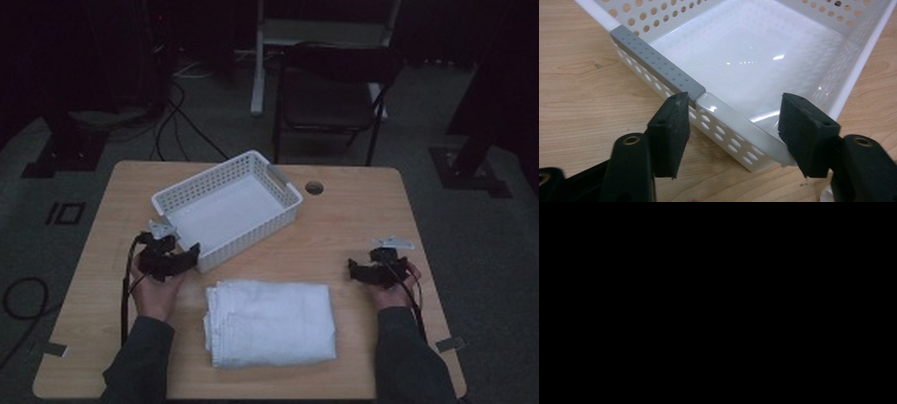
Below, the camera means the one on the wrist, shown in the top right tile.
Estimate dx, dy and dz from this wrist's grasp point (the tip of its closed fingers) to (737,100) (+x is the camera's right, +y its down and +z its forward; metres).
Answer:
(0.011, -0.007, 0.087)

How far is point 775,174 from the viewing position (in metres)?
0.163

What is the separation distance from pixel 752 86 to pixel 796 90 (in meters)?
0.053

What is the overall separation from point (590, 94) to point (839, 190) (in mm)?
215

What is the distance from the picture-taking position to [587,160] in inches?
6.03

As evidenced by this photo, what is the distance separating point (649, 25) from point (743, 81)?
0.129 m

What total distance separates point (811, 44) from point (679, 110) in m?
0.251

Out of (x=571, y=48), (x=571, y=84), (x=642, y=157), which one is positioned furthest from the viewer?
(x=571, y=48)

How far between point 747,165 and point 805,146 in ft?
0.275

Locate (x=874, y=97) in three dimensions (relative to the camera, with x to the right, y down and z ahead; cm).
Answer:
(19.5, -0.4, 22.4)

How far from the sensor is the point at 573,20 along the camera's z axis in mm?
240

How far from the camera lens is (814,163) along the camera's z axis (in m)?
0.073

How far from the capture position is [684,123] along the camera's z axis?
9.0cm

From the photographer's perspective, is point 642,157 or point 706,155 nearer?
point 642,157

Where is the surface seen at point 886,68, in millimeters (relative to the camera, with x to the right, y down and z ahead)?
(238, -45, 255)

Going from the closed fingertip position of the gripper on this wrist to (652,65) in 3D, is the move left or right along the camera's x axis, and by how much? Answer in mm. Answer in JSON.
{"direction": "left", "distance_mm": 54}

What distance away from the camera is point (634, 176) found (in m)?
0.052

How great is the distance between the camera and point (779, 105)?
0.662 feet

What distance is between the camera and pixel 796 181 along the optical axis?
162 millimetres

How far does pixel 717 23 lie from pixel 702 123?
17.5 centimetres

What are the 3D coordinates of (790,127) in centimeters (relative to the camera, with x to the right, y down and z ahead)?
(3.6, 1.3, 8.9)

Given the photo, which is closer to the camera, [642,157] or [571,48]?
[642,157]

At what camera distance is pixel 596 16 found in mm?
138

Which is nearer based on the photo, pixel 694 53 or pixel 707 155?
pixel 707 155

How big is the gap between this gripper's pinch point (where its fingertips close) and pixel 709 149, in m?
0.071

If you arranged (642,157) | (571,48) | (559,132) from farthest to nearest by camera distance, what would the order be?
(571,48)
(559,132)
(642,157)

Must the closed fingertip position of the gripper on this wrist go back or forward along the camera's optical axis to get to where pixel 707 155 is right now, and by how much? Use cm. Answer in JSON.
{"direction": "forward", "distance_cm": 5.4}
